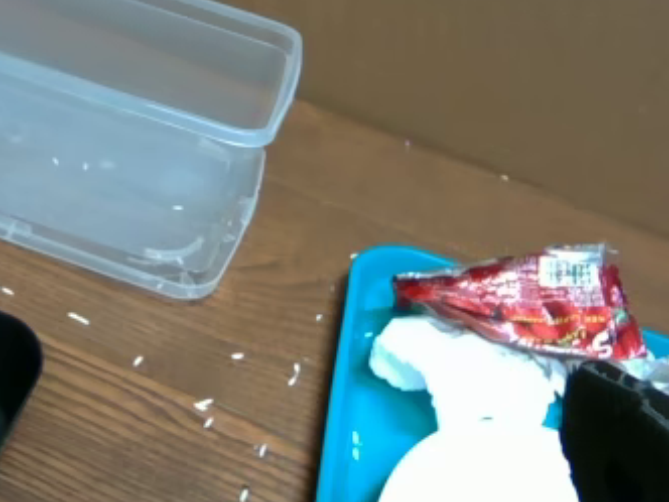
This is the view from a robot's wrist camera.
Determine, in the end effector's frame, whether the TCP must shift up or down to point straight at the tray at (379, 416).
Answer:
Down.
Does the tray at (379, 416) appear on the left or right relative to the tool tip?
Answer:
Right.
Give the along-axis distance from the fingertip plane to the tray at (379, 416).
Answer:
Approximately 15.8 centimetres.
